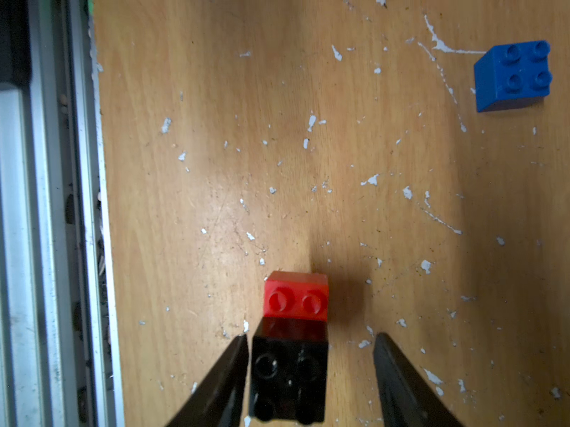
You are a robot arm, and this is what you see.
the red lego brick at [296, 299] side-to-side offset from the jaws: 0.5 cm to the left.
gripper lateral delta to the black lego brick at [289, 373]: 0.6 cm to the left.
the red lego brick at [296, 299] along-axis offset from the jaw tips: 1.9 cm.
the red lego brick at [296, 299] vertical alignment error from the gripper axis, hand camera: 0.5 cm up.
